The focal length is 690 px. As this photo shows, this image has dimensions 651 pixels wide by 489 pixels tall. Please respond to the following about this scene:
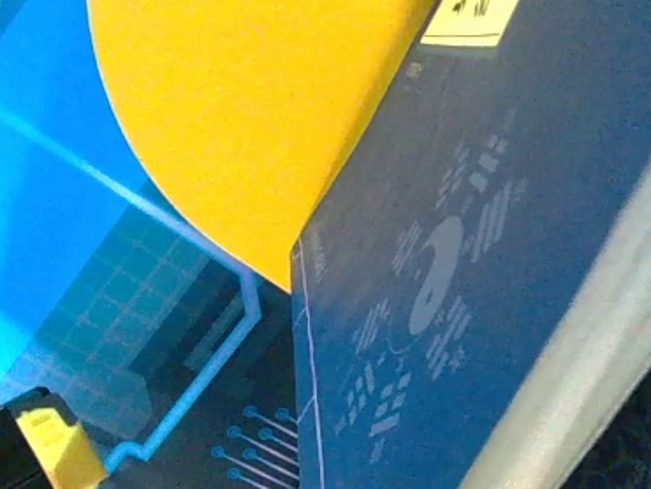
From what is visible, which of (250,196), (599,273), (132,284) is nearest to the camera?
(599,273)

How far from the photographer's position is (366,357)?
0.390ft

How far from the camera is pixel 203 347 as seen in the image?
0.863 metres

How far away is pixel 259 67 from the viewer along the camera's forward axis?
22.6cm

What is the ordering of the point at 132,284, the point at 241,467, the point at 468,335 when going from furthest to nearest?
the point at 241,467, the point at 132,284, the point at 468,335

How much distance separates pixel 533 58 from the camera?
4.13 inches

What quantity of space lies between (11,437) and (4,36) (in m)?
0.479

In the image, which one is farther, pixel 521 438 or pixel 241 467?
pixel 241 467

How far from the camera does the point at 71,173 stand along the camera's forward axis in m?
0.764

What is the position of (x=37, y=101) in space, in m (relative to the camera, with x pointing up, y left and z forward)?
(0.145, 0.291, 0.734)

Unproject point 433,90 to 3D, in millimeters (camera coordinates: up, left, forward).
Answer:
(36, -26, 164)

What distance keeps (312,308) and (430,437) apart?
0.099 meters

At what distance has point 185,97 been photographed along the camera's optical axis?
0.226 metres

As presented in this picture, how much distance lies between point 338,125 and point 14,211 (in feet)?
2.048

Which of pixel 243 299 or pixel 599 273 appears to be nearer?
pixel 599 273

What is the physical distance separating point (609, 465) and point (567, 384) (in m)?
0.050

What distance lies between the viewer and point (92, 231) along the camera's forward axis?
0.788m

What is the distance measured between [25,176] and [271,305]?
0.309 meters

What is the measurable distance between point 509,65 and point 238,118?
5.13 inches

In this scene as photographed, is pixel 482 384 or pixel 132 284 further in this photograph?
pixel 132 284

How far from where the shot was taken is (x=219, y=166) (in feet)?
0.772

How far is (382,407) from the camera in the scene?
101 millimetres

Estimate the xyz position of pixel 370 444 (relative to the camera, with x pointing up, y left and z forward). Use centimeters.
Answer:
(-2.9, -0.7, 9.9)
